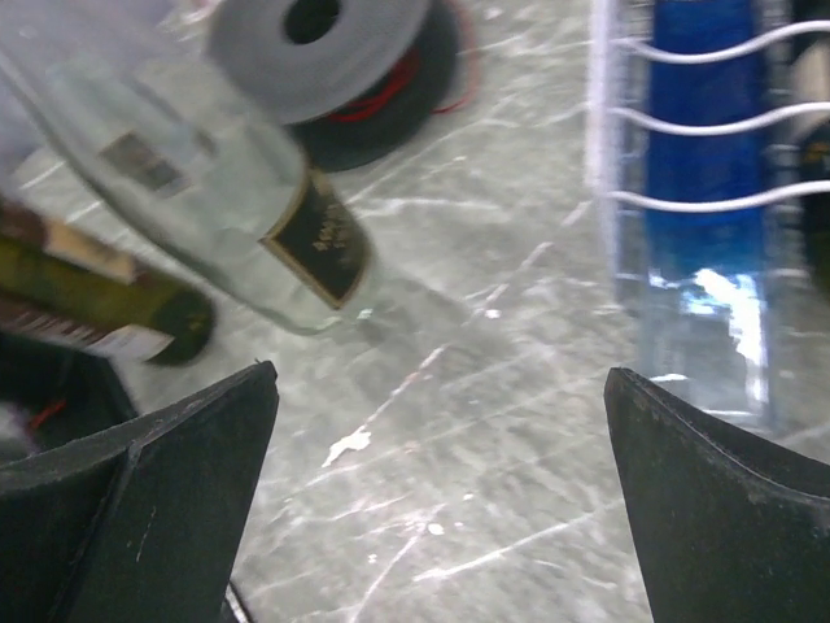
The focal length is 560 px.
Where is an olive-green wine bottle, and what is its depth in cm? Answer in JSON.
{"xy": [1, 266], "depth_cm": 30.6}
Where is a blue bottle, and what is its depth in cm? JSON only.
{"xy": [703, 325], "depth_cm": 27.3}
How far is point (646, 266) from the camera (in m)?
0.294
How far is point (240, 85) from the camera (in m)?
0.429
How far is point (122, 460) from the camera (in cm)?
8.5
